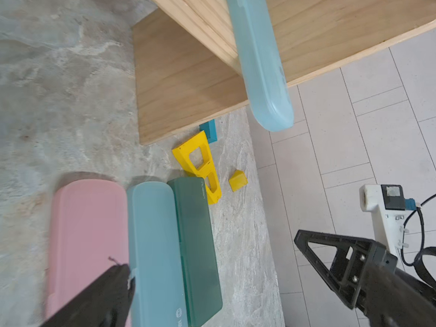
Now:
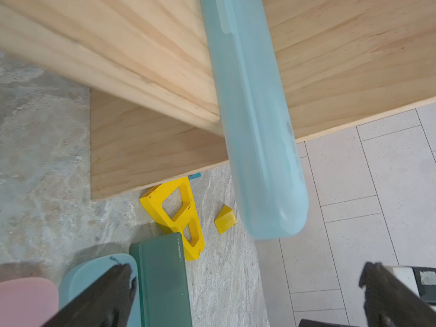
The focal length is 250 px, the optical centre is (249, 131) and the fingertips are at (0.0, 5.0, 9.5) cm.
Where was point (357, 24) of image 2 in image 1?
[327, 3]
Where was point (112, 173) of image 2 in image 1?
[155, 122]
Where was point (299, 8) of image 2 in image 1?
out of view
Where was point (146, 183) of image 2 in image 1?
[182, 126]
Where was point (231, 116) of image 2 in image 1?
[244, 55]
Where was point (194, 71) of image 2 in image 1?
[224, 26]
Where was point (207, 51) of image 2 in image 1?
[229, 17]
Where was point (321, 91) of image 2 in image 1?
[304, 49]
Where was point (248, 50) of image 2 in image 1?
[254, 17]
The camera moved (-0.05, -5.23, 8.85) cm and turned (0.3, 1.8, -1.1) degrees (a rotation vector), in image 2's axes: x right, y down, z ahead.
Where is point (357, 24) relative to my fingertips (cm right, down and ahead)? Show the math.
In image 1: (327, 3)
Lens distortion: small
Without the rotation = (327, 3) rotated by (-0.3, -1.8, 1.1) degrees = (321, 7)
Shift in x = 321 - 357 = -36 px
Pixels from centre = 321 - 249 = 72 px
Depth = (focal length × move right - pixels from centre × move ahead) / shift = (250 × (-0.05) - 72 × 8.85) / (-36) = (-12.5 - 637.2) / (-36) = -649.7 / (-36) = 18.0 cm
Right of the camera ≈ 7.9 cm
Down from the camera ≈ -7.3 cm
Offset = (right, down, depth) - fingertips = (7.9, -7.3, 18.0) - (0.0, 5.0, 9.5) = (7.9, -12.3, 8.5) cm
If I closed now, would that point be between the fingertips? no
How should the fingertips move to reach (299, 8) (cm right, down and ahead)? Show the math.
In image 1: out of view, so can't triangulate
Depth by eye ≈ 20.5 cm
Right of the camera ≈ 4.2 cm
Down from the camera ≈ -9.5 cm
Offset = (right, down, depth) - fingertips = (4.2, -9.5, 20.5) - (0.0, 5.0, 9.5) = (4.2, -14.5, 11.0) cm
If I closed now, would that point be between the fingertips? no
